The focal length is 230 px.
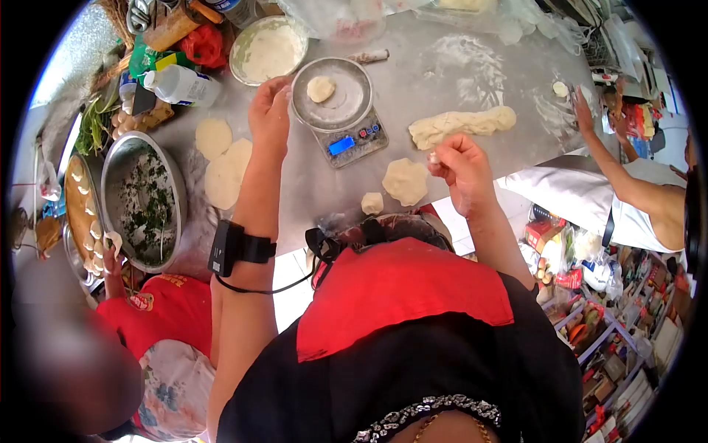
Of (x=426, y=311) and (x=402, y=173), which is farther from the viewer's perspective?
(x=402, y=173)

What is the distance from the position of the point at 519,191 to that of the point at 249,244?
1.185 metres

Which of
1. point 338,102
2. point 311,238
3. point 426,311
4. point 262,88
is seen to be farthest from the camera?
point 311,238

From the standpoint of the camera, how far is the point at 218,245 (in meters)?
0.234

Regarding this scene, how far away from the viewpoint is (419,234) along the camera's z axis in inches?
16.68

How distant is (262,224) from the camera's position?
0.931 ft

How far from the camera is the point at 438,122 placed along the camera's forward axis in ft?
1.420

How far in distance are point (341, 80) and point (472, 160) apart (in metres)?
0.293

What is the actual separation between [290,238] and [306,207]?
0.285ft

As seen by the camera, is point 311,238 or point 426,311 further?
point 311,238

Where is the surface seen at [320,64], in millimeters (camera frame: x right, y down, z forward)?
(-70, -302, 350)

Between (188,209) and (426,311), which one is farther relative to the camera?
(188,209)

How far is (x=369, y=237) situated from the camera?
1.362 ft

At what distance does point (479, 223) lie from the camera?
274 millimetres

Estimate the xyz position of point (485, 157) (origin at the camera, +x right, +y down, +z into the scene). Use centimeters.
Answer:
(17.1, -8.7, 25.8)

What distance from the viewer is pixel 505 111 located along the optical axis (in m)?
0.430

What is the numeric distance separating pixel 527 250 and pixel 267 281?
193.5 cm

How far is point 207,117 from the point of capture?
0.420m

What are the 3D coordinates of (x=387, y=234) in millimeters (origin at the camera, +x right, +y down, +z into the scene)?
(56, 20, 413)

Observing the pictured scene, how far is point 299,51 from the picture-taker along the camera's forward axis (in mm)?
358

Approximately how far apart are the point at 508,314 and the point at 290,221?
482 millimetres

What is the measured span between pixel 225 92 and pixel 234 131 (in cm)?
10.6

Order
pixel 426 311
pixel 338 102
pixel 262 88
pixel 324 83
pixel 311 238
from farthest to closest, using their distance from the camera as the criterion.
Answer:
pixel 311 238
pixel 338 102
pixel 324 83
pixel 262 88
pixel 426 311
